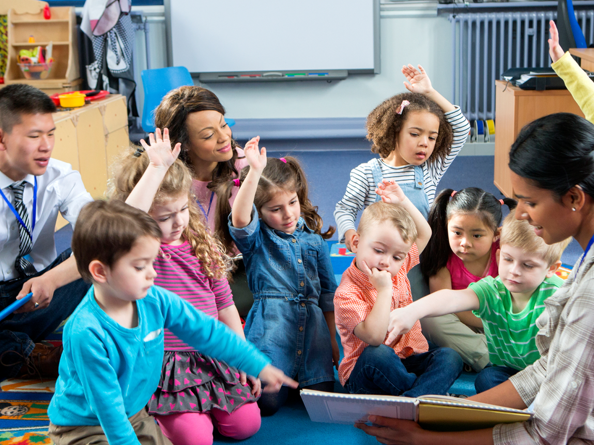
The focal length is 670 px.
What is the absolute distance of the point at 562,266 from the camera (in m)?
2.66

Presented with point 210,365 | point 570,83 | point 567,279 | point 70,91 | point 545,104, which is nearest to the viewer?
point 567,279

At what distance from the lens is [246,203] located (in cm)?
175

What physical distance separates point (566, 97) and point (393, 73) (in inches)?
80.3

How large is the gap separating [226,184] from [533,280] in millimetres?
984

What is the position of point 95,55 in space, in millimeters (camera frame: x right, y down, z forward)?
(-1511, -1258, 5020)

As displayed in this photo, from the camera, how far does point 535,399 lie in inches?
44.2

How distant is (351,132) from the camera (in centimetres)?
565

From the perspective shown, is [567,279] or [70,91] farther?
[70,91]

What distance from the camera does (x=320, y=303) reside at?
2.01 m

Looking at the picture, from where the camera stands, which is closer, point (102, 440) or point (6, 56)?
point (102, 440)

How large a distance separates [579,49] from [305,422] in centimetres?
297

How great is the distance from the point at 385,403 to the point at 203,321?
0.44 m

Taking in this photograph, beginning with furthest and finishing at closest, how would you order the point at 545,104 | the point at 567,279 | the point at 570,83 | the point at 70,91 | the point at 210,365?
the point at 70,91 → the point at 545,104 → the point at 570,83 → the point at 210,365 → the point at 567,279

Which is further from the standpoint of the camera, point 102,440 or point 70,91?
point 70,91

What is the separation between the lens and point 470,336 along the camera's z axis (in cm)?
201

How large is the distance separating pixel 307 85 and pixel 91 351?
462 centimetres

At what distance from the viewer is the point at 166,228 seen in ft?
5.46

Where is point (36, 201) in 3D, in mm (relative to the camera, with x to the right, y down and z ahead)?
(-844, -70, 2187)

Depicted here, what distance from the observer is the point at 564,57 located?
84.7 inches

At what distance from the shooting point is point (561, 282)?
68.9 inches

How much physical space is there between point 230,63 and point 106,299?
176 inches

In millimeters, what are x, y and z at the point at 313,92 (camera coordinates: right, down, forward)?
(142, -1111, 5662)
